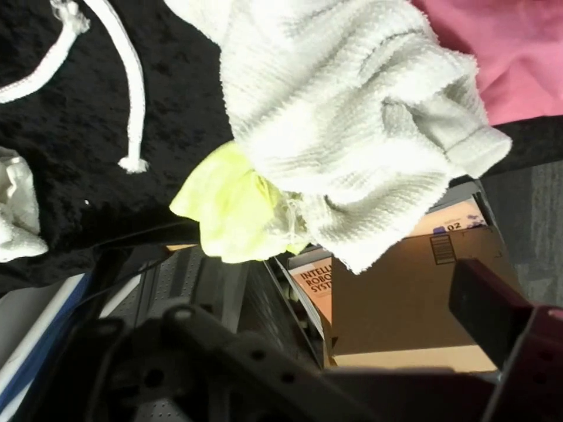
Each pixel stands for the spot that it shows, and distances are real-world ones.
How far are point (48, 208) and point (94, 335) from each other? 46.2 centimetres
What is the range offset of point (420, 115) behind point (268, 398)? 20.6 centimetres
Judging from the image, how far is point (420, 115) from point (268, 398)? 24.6 centimetres
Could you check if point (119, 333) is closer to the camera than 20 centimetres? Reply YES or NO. YES
